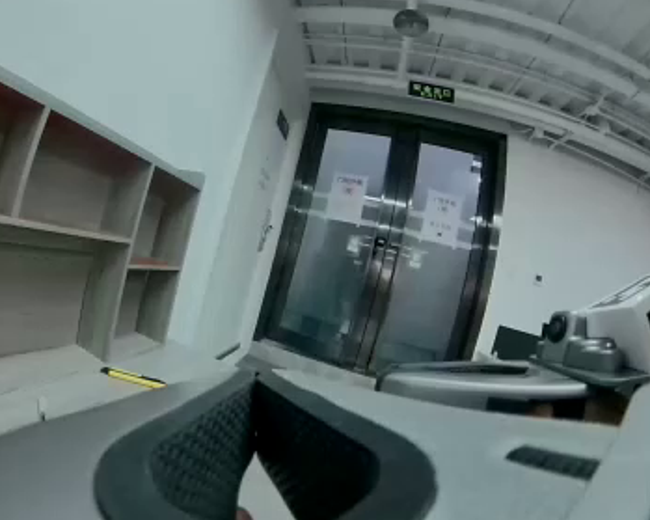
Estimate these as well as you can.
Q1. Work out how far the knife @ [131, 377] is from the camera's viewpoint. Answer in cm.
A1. About 55.7 centimeters from the camera.

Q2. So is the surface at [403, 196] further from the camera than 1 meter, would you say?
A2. yes

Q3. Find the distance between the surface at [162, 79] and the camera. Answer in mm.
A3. Close to 669 millimeters.

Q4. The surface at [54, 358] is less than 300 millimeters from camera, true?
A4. no

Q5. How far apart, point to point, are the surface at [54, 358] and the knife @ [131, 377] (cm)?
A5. Close to 20.8 centimeters.

